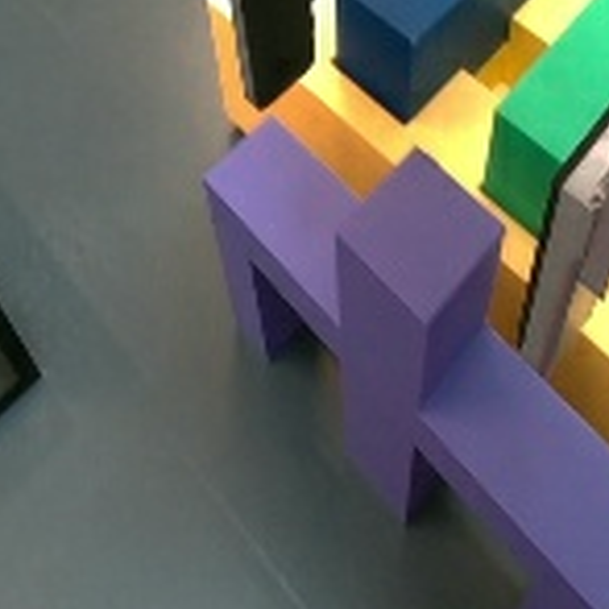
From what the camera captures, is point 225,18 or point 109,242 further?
point 109,242

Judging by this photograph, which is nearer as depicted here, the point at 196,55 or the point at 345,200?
the point at 345,200

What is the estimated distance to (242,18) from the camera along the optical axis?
6.14 inches

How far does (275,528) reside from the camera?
9.06 inches

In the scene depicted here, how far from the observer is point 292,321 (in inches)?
10.11

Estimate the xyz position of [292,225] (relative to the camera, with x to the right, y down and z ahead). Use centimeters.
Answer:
(-0.3, -1.8, 20.2)

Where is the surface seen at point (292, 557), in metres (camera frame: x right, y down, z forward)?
(-0.004, 0.066, 0.225)

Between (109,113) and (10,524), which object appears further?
(109,113)

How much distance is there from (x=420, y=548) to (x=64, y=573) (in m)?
0.12

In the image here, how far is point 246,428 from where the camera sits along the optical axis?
248 millimetres

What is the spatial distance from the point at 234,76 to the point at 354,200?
11.0 centimetres

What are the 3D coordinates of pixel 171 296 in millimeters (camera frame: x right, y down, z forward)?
(-55, -2, 277)

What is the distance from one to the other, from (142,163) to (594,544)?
0.773 feet

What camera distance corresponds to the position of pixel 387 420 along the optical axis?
0.624 ft

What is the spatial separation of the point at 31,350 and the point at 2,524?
5.5 cm

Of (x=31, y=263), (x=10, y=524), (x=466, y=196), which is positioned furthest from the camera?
(x=31, y=263)

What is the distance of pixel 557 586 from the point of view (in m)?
0.15

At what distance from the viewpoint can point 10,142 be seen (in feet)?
1.06

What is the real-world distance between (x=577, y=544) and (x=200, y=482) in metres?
0.14

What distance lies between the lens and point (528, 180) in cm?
20.1

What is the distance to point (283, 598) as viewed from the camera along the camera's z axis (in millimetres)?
219

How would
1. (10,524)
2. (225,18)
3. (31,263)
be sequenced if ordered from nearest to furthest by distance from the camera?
(10,524)
(225,18)
(31,263)

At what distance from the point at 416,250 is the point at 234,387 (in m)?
0.12
